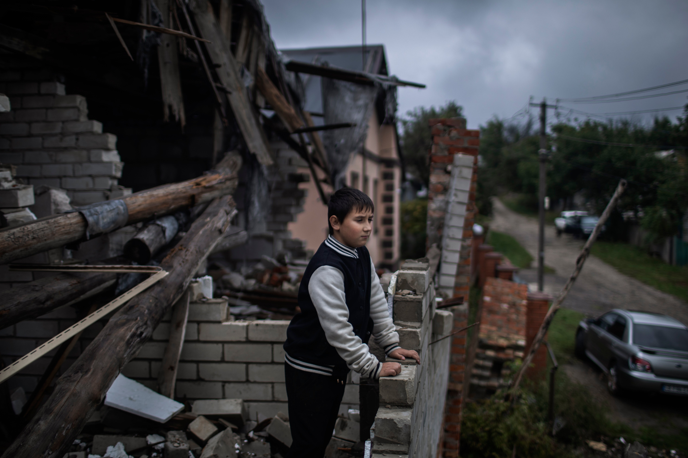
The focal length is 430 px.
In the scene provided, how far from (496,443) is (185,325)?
3994mm

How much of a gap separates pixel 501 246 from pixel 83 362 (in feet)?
73.3

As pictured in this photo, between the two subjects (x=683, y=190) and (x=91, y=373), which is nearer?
(x=91, y=373)

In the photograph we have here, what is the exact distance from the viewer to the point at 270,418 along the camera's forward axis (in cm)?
353

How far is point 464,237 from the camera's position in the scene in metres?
4.84

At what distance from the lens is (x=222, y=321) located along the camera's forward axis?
11.9 feet

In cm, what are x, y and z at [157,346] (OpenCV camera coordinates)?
(-154, 97, 358)

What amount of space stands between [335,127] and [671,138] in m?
14.5

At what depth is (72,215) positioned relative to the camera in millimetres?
3016

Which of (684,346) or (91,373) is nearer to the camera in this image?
(91,373)

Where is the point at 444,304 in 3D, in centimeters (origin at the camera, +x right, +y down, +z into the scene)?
(93, 70, 399)

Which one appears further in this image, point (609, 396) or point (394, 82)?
point (609, 396)

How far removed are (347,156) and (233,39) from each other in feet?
8.00

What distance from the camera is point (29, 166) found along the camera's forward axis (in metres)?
4.40

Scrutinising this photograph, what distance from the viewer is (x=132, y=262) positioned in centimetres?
373

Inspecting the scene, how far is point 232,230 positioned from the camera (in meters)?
5.74

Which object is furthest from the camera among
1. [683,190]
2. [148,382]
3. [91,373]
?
[683,190]

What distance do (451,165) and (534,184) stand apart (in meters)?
32.6

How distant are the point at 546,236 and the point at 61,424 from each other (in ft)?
95.1

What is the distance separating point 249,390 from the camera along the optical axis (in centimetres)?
359

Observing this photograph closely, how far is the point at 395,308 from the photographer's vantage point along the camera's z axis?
2.52 m

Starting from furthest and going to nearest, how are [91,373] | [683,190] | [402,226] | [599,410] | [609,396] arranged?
[402,226] → [683,190] → [609,396] → [599,410] → [91,373]

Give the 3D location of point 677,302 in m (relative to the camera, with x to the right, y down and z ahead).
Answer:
(10.65, 2.34, 13.80)
